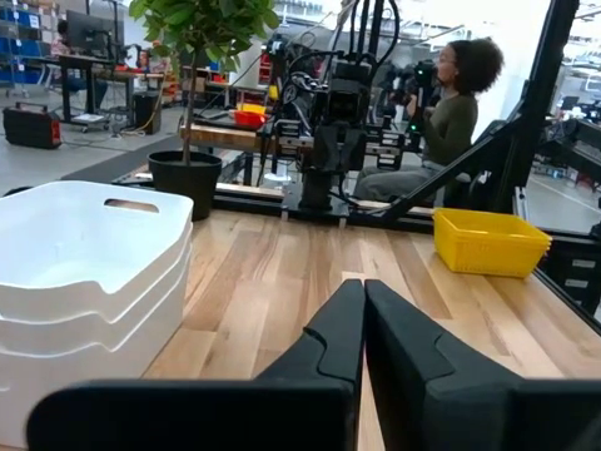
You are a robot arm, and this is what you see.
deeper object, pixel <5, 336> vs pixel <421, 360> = Pixel <5, 336>
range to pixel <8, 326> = 25 cm
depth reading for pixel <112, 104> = 599 cm
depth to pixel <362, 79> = 66 cm
